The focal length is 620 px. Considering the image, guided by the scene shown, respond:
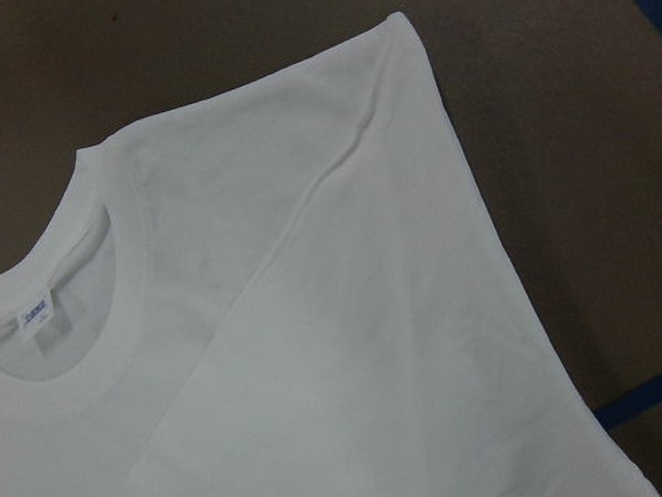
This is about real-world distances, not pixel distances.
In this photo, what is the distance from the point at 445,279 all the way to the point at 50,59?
27.7 centimetres

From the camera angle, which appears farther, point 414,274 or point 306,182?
point 306,182

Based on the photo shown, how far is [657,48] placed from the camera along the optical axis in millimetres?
263

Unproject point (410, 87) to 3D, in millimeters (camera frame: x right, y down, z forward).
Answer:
(38, -76, 295)

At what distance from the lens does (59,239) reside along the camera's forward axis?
1.236 ft

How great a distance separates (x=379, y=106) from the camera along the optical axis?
302mm

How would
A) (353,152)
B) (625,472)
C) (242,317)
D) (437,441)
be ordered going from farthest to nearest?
(242,317) > (353,152) > (437,441) > (625,472)

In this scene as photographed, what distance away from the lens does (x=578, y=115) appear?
10.77 inches

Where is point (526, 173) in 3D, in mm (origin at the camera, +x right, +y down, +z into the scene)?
(89, -34, 281)

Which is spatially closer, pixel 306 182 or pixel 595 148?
pixel 595 148

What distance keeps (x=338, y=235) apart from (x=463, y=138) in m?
0.077

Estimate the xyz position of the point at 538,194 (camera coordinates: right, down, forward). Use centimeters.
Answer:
(9.4, -2.4, 27.9)

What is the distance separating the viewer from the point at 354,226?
30.7cm

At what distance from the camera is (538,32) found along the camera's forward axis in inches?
11.04

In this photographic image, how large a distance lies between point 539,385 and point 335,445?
0.106 metres

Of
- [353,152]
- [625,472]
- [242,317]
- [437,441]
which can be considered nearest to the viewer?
[625,472]

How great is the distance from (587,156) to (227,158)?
0.181 meters

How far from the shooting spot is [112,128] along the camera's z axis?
36.6 centimetres

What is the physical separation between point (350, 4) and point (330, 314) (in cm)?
15.6

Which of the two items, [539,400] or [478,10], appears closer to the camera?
[539,400]

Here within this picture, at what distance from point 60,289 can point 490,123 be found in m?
0.268

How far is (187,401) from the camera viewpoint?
0.343 meters

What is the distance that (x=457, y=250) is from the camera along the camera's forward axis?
28.5 cm
